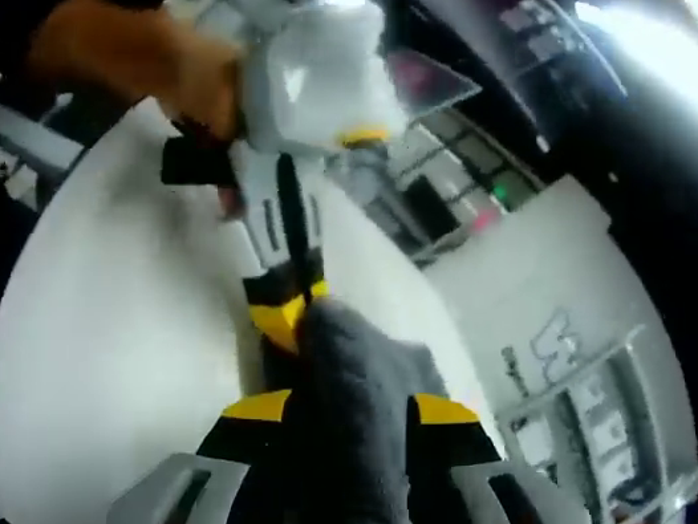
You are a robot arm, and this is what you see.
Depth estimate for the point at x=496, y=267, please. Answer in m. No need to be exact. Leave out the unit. 2.5
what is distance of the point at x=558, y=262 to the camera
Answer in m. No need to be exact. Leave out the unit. 2.1
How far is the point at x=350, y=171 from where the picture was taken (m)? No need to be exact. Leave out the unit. 2.3
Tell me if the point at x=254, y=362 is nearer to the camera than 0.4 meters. yes
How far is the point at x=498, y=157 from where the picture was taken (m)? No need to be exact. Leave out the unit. 3.5
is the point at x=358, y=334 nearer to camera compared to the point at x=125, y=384 no
